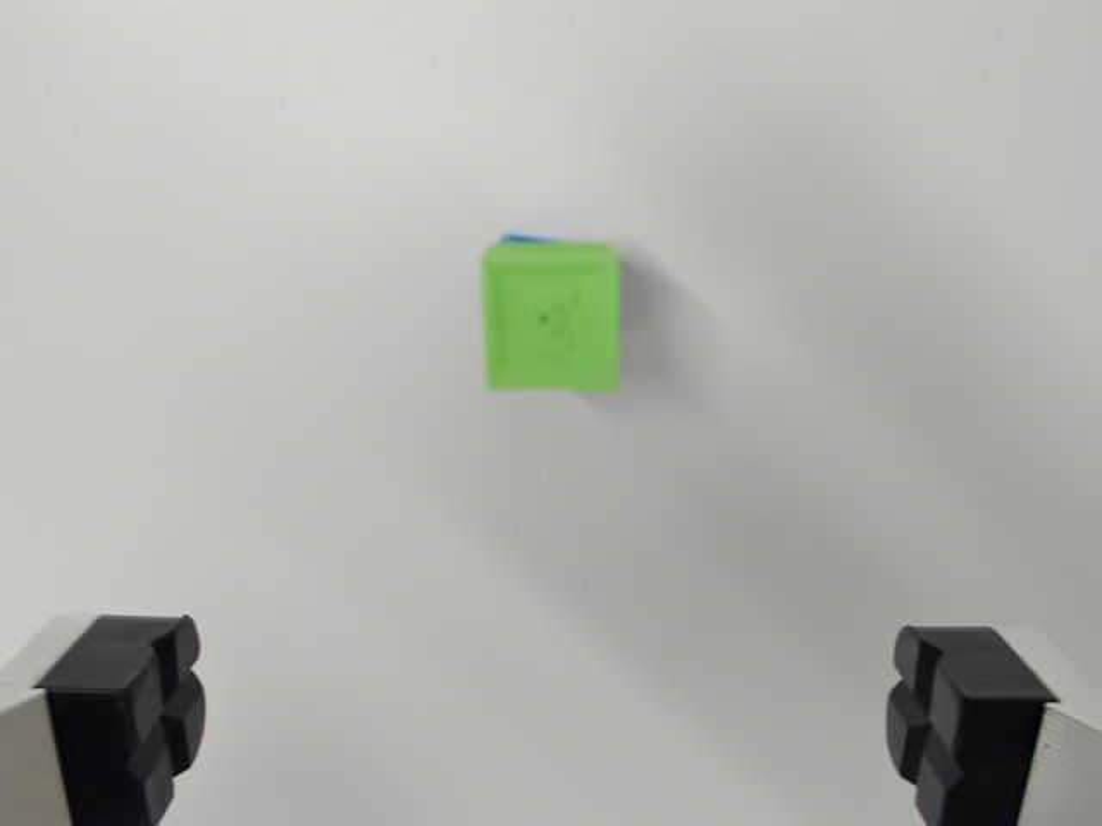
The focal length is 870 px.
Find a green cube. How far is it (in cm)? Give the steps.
Position in the image: (548, 291)
Opposite edges: (484, 315), (619, 315)
Size in pixels = 619 - 484 = 135 px
True size ≈ 5.5 cm
Depth = focal length × true size / size in pixels = 870 × 5.5 / 135 = 35.4 cm
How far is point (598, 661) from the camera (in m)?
0.513
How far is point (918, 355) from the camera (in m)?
0.462
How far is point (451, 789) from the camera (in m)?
0.536
